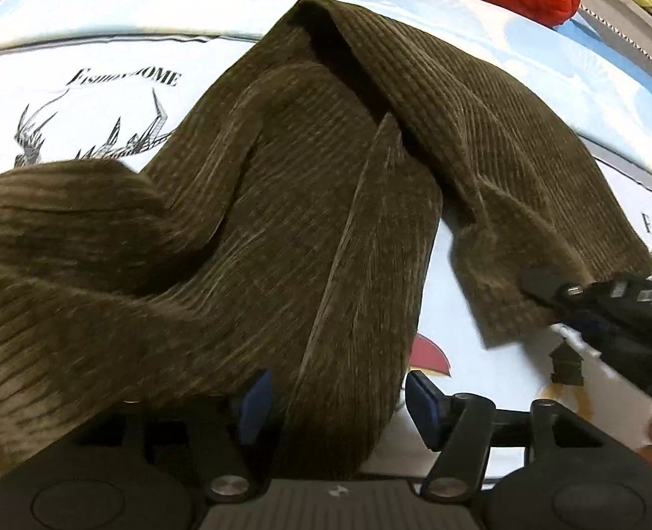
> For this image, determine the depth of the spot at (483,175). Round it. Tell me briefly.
Its depth is about 9 inches.
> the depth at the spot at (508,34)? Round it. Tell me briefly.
Somewhere near 16 inches.
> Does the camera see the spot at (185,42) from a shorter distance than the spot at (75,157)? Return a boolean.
False
